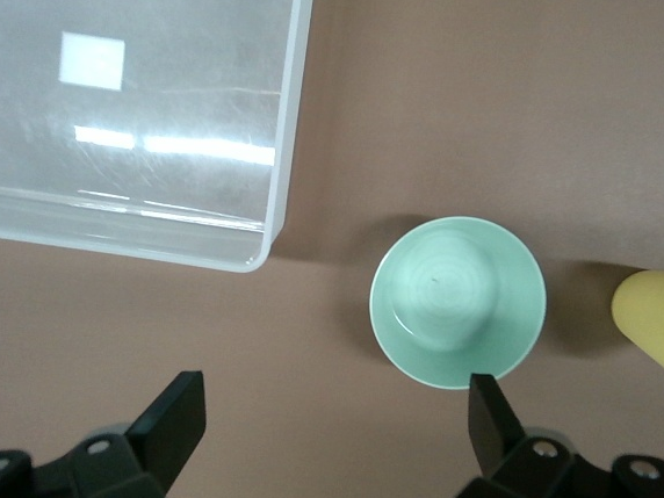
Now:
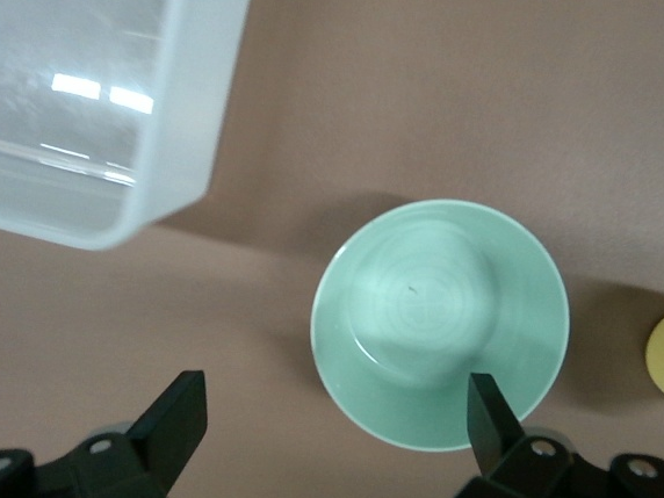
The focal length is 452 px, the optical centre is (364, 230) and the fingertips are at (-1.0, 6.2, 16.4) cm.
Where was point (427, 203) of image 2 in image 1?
[440, 220]
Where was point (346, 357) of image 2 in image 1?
[393, 332]
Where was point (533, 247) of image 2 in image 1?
[518, 246]
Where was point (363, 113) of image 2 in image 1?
[387, 159]
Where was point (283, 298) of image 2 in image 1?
[344, 296]
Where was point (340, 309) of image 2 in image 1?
[386, 300]
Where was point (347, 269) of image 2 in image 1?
[388, 271]
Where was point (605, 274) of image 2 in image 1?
[574, 255]
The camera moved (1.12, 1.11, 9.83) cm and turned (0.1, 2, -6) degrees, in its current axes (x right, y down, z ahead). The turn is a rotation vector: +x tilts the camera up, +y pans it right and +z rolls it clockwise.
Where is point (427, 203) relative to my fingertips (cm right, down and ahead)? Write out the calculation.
Match in image 1: (440, 220)
Lens distortion: small
With the camera's turn undone = (440, 220) rotated by (-0.1, -2, 6) degrees = (424, 228)
Shift in y = 228 - 203 = 25 px
Pixels from centre = 228 - 230 = -2 px
Depth = (focal length * move down - pixels from centre * move ahead) / shift = (452 * 1.11 - (-2) * 9.83) / 25 = (501.72 - (-19.66)) / 25 = 521.38 / 25 = 20.9 cm
Right of the camera = (x - centre x) * depth / focal length = (427 - 364) * 20.9 / 452 = 2.9 cm
Down from the camera = (y - centre y) * depth / focal length = (203 - 230) * 20.9 / 452 = -1.2 cm
Offset = (right, down, depth) - fingertips = (2.9, -1.2, 20.9) - (-1.0, 6.2, 16.4) = (3.9, -7.4, 4.5) cm
Would the fingertips close on that exact spot? no
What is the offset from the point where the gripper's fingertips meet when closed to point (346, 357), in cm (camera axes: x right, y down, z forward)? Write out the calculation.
Match in image 1: (393, 332)
Lens distortion: small
With the camera's turn undone = (393, 332) rotated by (-0.1, -2, 6) degrees = (366, 334)
Shift in y = 334 - 357 = -23 px
Pixels from centre = 334 - 230 = 104 px
Depth = (focal length * move down - pixels from centre * move ahead) / shift = (452 * 1.11 - 104 * 9.83) / (-23) = (501.72 - 1022.32) / (-23) = -520.6 / (-23) = 22.6 cm
Right of the camera = (x - centre x) * depth / focal length = (346 - 364) * 22.6 / 452 = -0.9 cm
Down from the camera = (y - centre y) * depth / focal length = (357 - 230) * 22.6 / 452 = 6.4 cm
Offset = (right, down, depth) - fingertips = (-0.9, 6.4, 22.6) - (-1.0, 6.2, 16.4) = (0.1, 0.2, 6.2) cm
Would the fingertips close on that exact spot? no
